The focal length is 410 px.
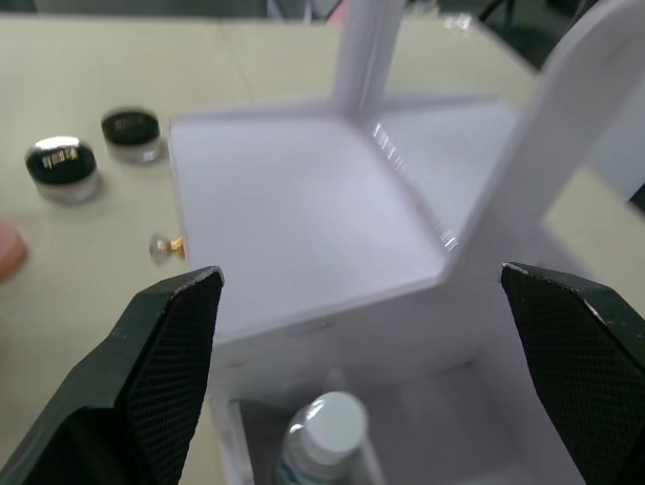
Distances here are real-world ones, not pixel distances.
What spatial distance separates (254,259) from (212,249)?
20 millimetres

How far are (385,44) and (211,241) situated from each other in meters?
0.162

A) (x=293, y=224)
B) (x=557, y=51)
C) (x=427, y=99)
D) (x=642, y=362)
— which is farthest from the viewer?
(x=427, y=99)

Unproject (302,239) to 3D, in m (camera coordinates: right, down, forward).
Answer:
(-0.010, -0.001, 0.202)

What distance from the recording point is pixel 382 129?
26.2 cm

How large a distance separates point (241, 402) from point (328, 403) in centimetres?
6.5

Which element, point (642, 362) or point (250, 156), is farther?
point (250, 156)

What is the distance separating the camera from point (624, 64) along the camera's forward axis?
109 millimetres

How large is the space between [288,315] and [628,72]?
136 millimetres

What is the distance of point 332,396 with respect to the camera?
0.508 feet

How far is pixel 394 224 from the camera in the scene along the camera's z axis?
0.217 meters

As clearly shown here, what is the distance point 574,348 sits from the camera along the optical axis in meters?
0.075

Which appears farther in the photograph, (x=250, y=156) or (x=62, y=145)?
(x=62, y=145)

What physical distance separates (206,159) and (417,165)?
120 millimetres

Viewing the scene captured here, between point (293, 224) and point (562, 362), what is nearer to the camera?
point (562, 362)

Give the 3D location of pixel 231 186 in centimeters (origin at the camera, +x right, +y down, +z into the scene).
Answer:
(-4.8, -2.9, 22.0)

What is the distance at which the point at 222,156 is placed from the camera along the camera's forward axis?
235 mm

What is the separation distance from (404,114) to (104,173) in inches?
10.61

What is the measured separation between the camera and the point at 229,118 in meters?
0.255

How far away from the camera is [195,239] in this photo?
193mm

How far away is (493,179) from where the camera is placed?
0.134 metres

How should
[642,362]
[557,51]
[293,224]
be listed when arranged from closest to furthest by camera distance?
1. [642,362]
2. [557,51]
3. [293,224]

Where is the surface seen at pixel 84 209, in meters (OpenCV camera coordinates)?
(-0.195, -0.027, 0.339)
